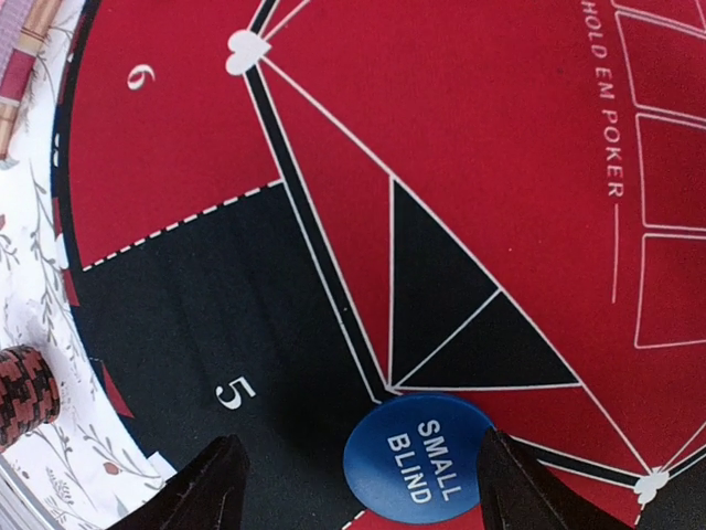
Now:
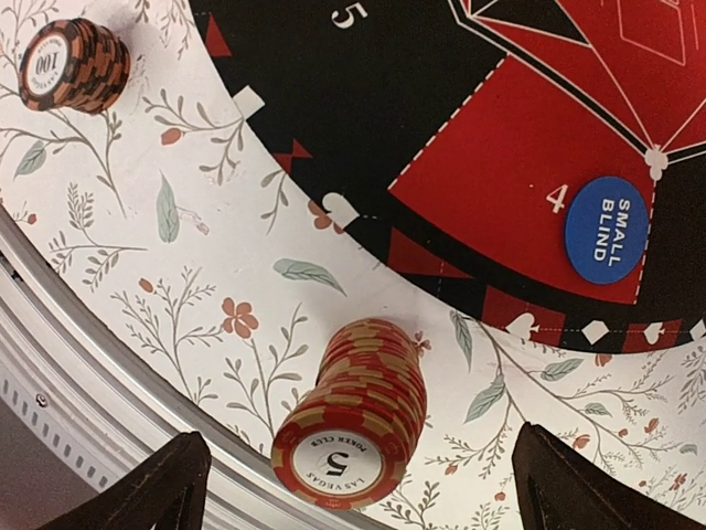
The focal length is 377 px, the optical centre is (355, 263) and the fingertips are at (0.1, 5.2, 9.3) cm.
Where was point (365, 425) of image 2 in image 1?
out of view
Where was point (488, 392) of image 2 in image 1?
out of view
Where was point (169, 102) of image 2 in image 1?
[99, 438]
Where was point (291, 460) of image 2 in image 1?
out of view
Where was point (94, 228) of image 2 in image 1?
[76, 507]
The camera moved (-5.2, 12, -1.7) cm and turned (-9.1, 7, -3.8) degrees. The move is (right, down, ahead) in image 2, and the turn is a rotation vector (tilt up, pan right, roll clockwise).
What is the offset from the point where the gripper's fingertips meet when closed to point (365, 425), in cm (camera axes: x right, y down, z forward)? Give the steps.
Same point in image 1: out of view, so can't triangulate
Depth ≈ 9.5 cm
Right of the camera ≈ 0.3 cm
Down from the camera ≈ 4.4 cm
Offset = (right, down, depth) − fingertips = (0.3, 4.4, 9.5) − (0.1, 5.2, 9.3) = (0.2, -0.8, 0.2) cm
Between the fingers? maybe
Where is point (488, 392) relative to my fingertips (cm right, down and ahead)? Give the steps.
Same point in image 1: out of view, so can't triangulate
Depth ≈ 16.6 cm
Right of the camera ≈ 6.4 cm
Down from the camera ≈ 6.2 cm
Offset = (right, down, depth) − fingertips = (6.4, 6.2, 16.6) − (0.1, 5.2, 9.3) = (6.3, 1.0, 7.3) cm
Between the fingers? no
